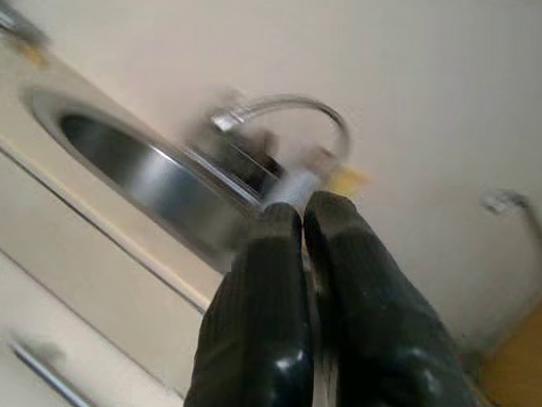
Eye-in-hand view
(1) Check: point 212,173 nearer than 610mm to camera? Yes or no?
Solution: No.
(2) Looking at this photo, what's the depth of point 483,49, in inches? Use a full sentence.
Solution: From the viewpoint of this photo, point 483,49 is 34.0in away.
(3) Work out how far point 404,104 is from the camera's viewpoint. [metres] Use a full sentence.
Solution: The range from the camera to point 404,104 is 0.867m.
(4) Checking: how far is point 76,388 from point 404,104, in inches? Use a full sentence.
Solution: The 3D distance between point 76,388 and point 404,104 comes to 30.3in.
